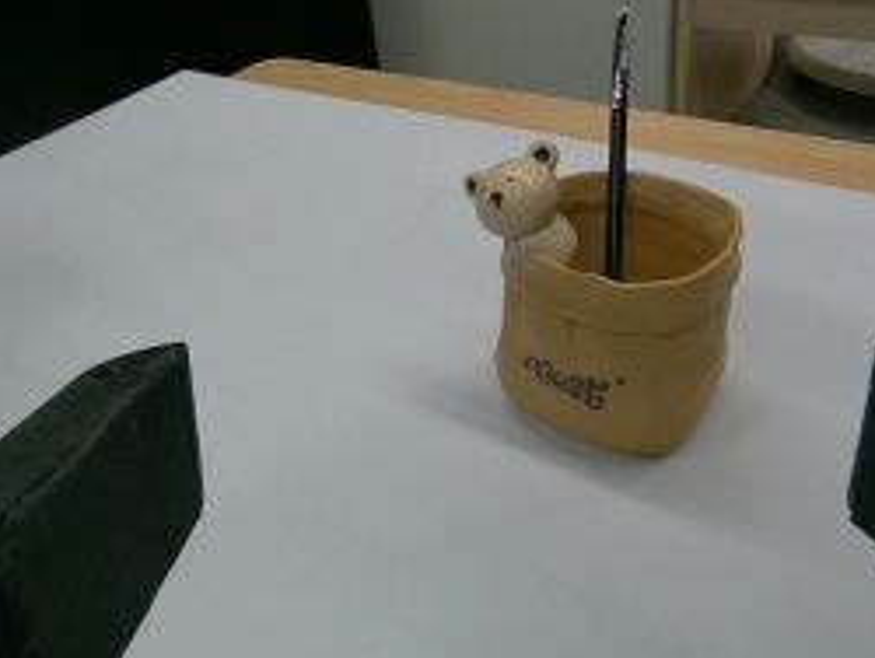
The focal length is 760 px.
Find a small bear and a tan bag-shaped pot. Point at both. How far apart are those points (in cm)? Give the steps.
Small bear: pixel (512, 187), depth: about 23.2 cm
Tan bag-shaped pot: pixel (610, 355), depth: about 24.2 cm
Offset across the image: about 6.1 cm
Depth offset = 24.2 - 23.2 = 1.0 cm
Distance = sqrt(offset across the image^2 + depth offset^2) = sqrt(6.1^2 + 1.0^2) = 6.2 cm
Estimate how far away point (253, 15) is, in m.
1.558
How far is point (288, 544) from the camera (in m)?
0.259
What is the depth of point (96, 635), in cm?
7.1
